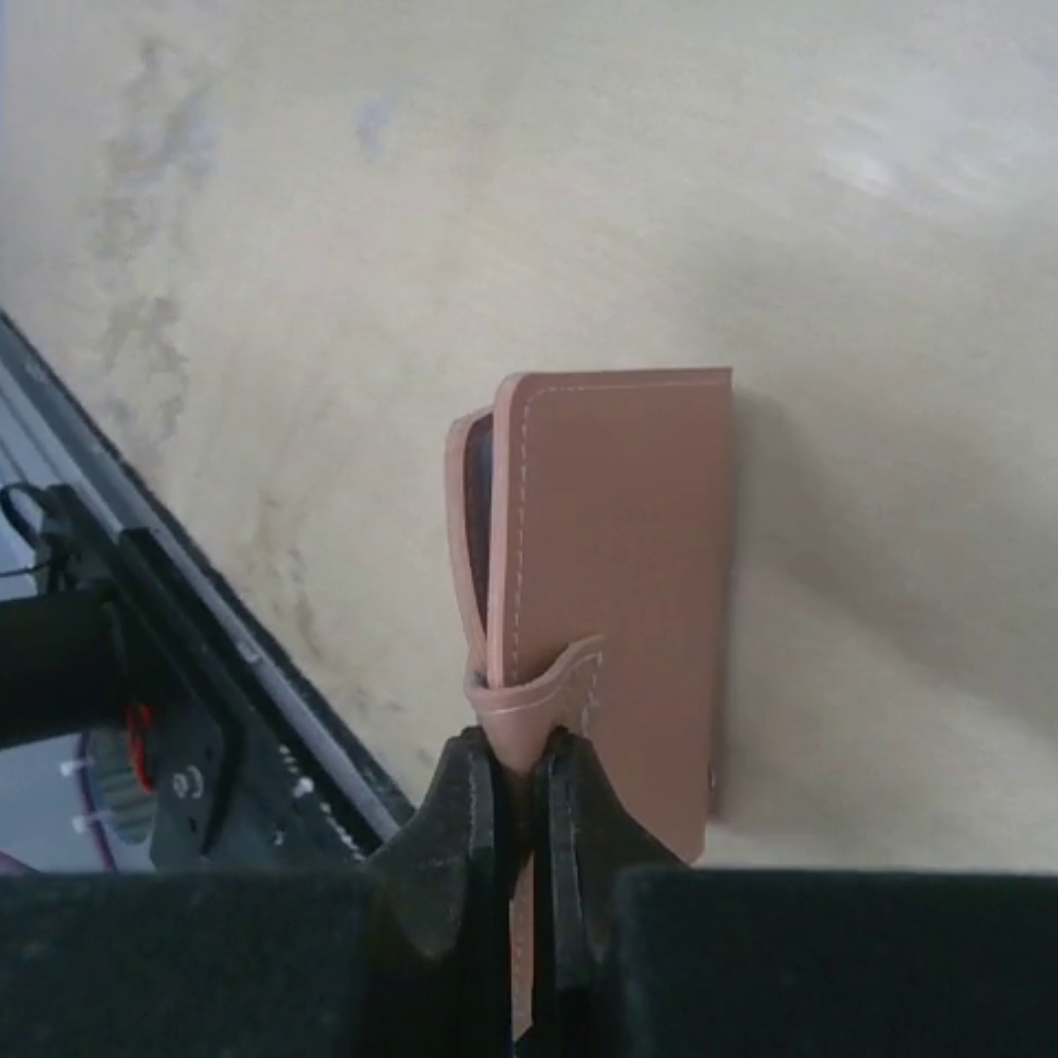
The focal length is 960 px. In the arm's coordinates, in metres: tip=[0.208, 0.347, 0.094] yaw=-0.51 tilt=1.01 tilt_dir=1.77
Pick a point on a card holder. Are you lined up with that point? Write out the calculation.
Card holder: at (622, 563)
Where the gripper would land, going straight down: (629, 683)
Error right in the image: about -0.001 m
Error up in the image: about 0.021 m
Image right, in the arm's axes = (cos(yaw), sin(yaw)) = (cos(-0.51), sin(-0.51)) = (0.873, -0.488)
Image up, in the arm's axes = (-sin(yaw), cos(yaw)) = (0.488, 0.873)
Move = error right * image right + error up * image up = -0.001 * (0.873, -0.488) + 0.021 * (0.488, 0.873) = (0.009, 0.019) m
New position = tip + move = (0.208, 0.347) + (0.009, 0.019) = (0.217, 0.366) m
Length of the move = sqrt(0.009^2 + 0.019^2) = 0.021 m
Lined up (within 0.02 m)? 0.021 >= 0.02, so no
